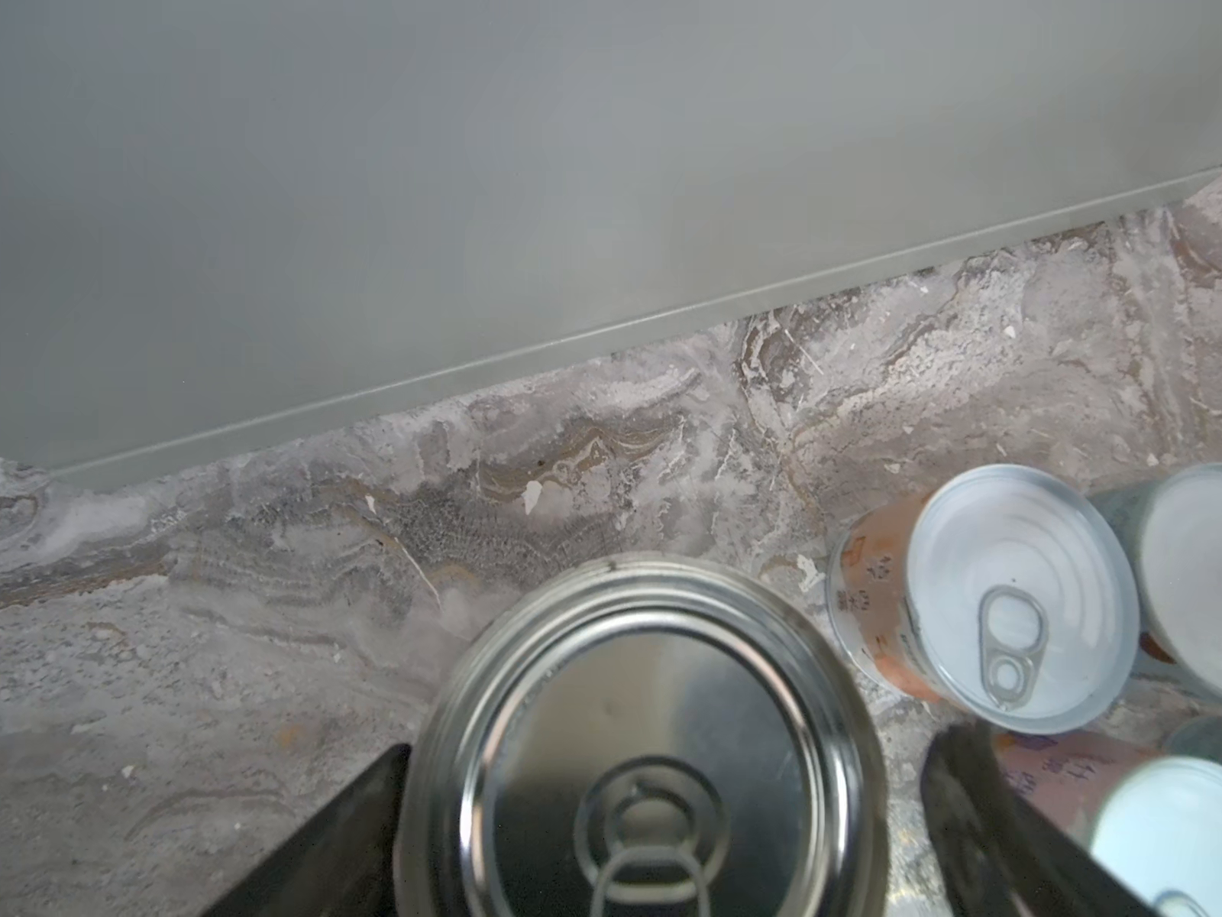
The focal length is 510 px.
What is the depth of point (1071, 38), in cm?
14.7
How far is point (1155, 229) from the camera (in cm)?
27.7
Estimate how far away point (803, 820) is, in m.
0.085
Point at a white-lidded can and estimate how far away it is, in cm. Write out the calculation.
Pixel: (983, 597)
Endpoints: (950, 700), (1030, 468)
Apparent size = sqrt((1030 - 950)**2 + (700 - 468)**2) = 245 px
True size ~ 7.3 cm
Depth = focal length * true size / apparent size = 510 * 7.3 / 245 = 15.2 cm
